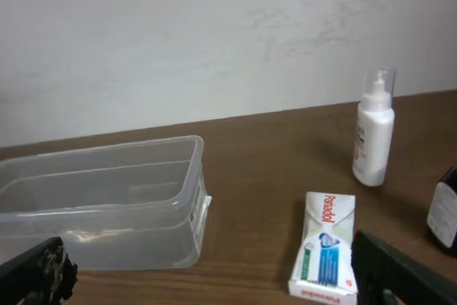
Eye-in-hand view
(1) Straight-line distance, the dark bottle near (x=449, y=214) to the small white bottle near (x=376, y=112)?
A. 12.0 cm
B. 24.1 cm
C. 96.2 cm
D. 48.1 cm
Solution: A
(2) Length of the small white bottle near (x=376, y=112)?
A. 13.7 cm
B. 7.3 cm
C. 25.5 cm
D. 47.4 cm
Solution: A
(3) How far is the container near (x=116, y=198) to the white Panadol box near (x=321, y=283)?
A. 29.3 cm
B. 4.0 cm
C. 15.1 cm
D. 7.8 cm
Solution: A
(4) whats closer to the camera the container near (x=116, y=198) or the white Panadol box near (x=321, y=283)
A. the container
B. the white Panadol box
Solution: B
